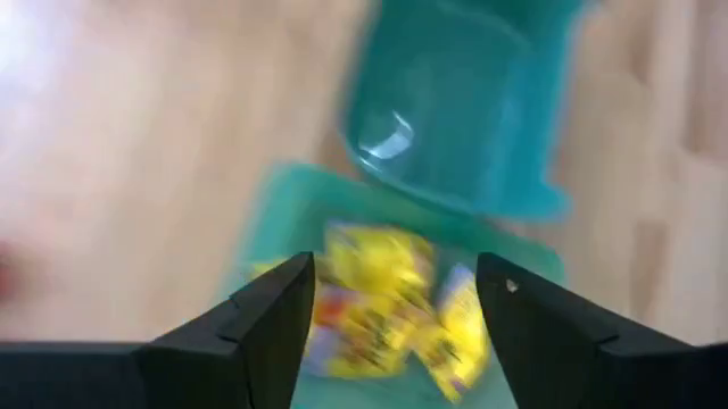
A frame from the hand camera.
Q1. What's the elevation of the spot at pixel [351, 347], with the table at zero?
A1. about 3.7 cm

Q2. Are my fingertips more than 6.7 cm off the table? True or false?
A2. true

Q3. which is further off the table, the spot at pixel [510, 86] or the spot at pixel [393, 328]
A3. the spot at pixel [393, 328]

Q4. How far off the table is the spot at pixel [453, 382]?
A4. about 2.0 cm

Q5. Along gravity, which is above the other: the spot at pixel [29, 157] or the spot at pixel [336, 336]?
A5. the spot at pixel [336, 336]

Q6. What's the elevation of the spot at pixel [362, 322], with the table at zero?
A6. about 4.3 cm

